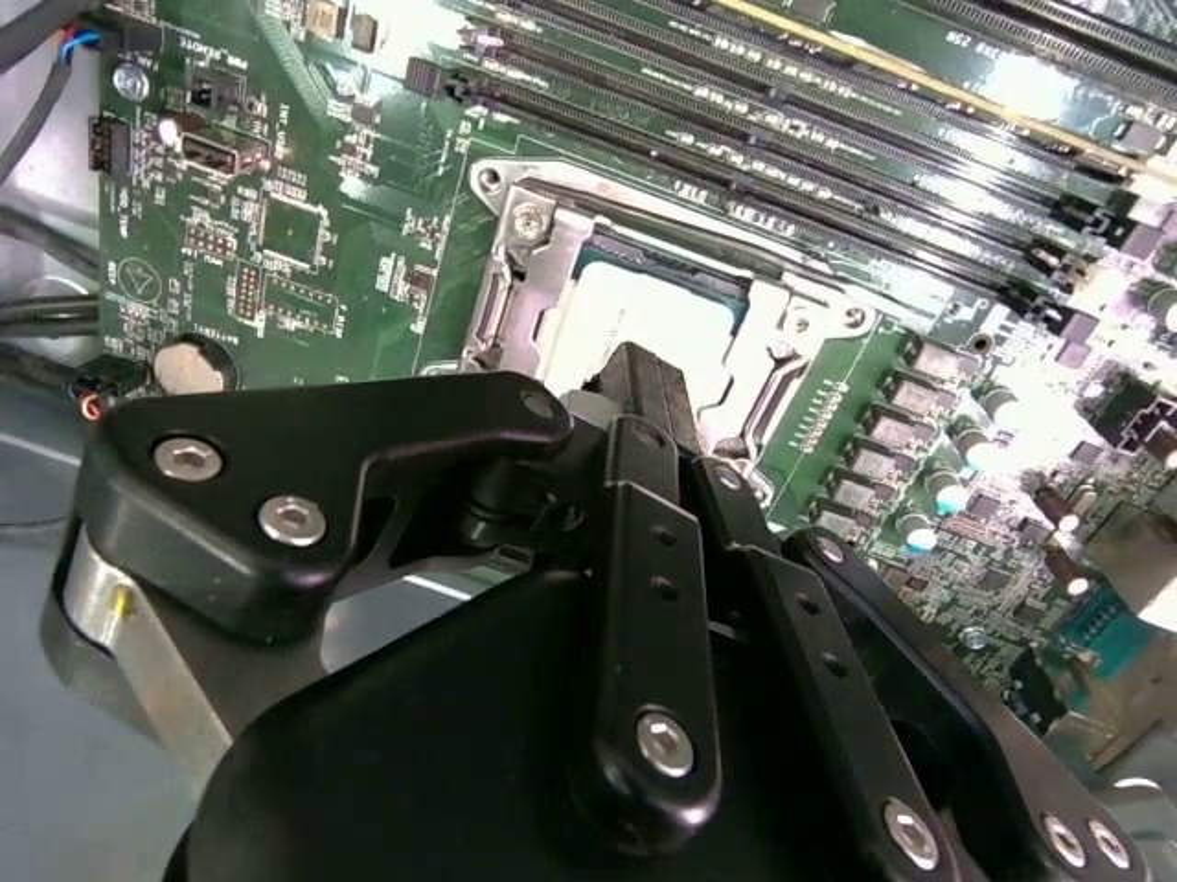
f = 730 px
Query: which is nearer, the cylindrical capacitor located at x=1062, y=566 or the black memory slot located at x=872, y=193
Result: That would be the black memory slot.
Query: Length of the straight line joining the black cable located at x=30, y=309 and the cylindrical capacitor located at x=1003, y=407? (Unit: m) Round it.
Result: approx 0.27m
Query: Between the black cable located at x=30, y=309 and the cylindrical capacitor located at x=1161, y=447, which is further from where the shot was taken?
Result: That's the black cable.
